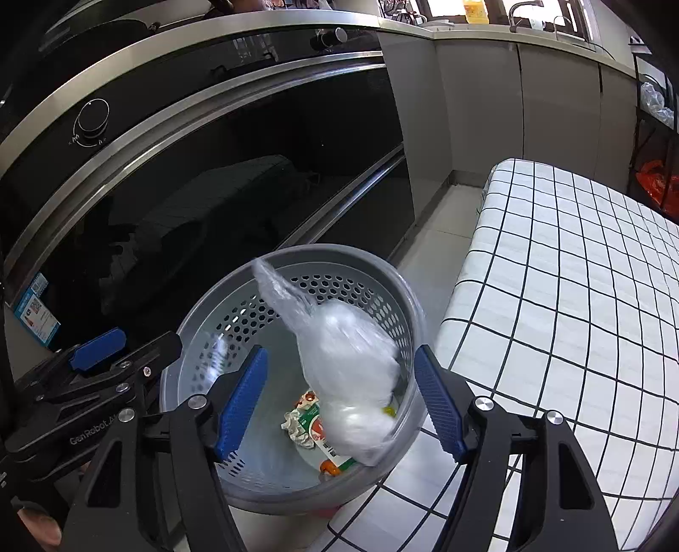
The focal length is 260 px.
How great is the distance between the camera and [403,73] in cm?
56.6

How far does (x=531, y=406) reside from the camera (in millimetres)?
137

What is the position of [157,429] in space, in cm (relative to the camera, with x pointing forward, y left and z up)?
(6.2, 6.1, -4.7)

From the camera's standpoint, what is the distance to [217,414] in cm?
7.1

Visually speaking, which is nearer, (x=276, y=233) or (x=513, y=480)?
(x=513, y=480)

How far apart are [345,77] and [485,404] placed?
0.601m

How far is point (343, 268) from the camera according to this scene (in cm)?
28.2

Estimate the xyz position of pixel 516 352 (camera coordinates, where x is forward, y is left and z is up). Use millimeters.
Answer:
(168, -138, -49)

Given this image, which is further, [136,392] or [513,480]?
[513,480]

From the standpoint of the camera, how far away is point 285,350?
38.1 centimetres

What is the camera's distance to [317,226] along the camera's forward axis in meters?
0.517

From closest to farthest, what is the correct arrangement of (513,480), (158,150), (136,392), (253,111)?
(136,392), (513,480), (158,150), (253,111)

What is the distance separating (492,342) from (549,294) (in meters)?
0.087

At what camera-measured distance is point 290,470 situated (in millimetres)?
348

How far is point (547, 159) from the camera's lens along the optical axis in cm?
73.8

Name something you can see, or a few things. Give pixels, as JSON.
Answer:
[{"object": "plastic bag", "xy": [340, 361]}, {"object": "checked table", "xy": [573, 297]}]

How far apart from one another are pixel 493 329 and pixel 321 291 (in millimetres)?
207

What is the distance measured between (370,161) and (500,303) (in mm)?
505
